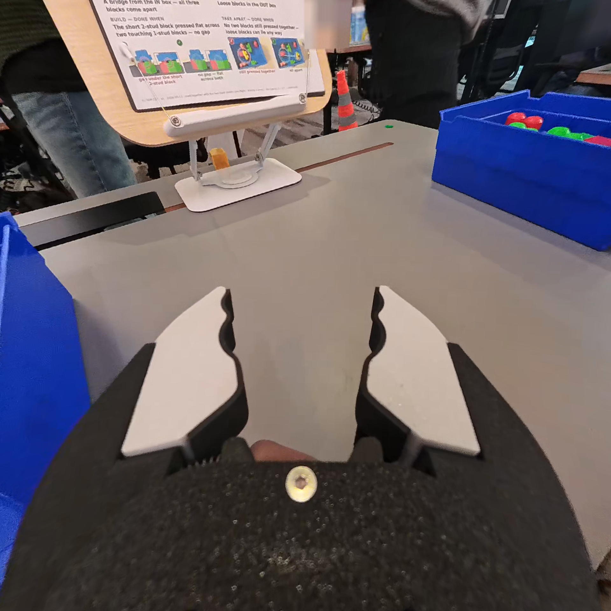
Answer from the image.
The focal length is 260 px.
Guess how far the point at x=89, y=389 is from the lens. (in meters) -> 0.229 m
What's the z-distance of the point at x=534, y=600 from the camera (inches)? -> 1.4 in
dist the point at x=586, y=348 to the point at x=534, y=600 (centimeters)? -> 28.3 cm
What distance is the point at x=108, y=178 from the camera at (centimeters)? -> 87.5 cm
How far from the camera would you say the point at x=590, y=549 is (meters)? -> 0.142 m
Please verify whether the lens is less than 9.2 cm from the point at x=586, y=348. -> nope
